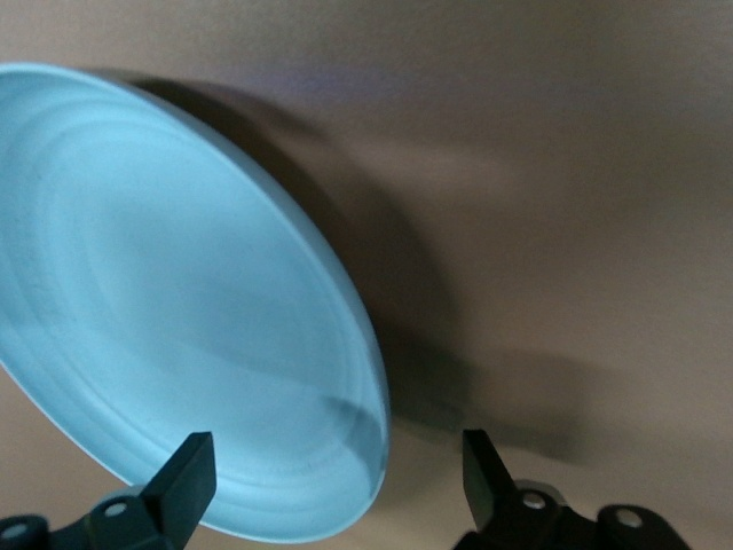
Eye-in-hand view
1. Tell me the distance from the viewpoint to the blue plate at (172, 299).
0.184 meters
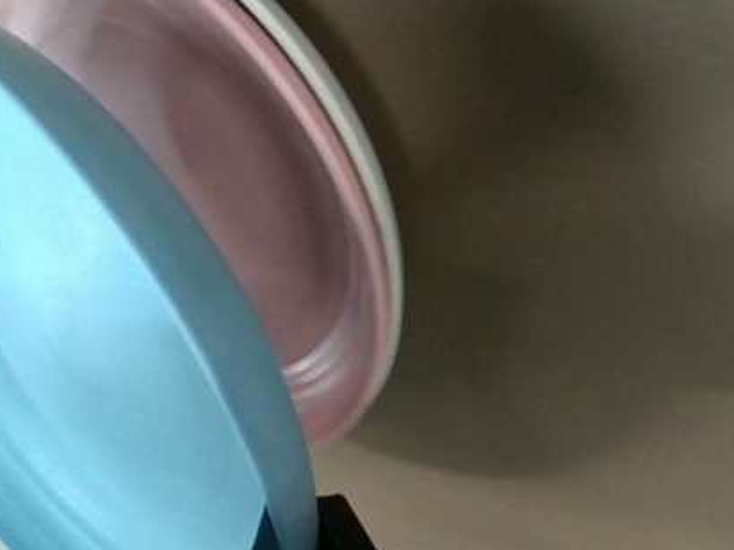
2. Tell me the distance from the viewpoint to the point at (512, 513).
0.270 meters
